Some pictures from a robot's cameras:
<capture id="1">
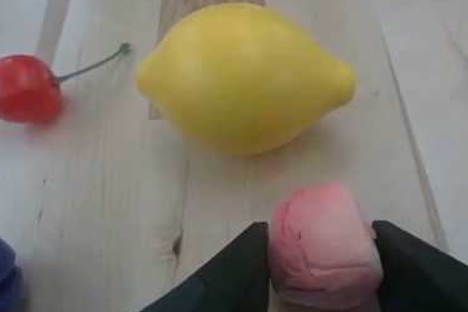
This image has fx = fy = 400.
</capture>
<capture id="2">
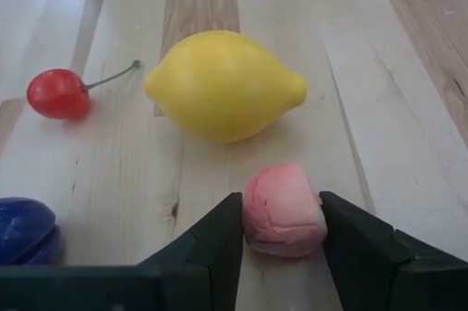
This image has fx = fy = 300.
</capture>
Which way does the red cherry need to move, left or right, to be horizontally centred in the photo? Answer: right
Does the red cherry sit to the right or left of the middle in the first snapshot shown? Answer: left
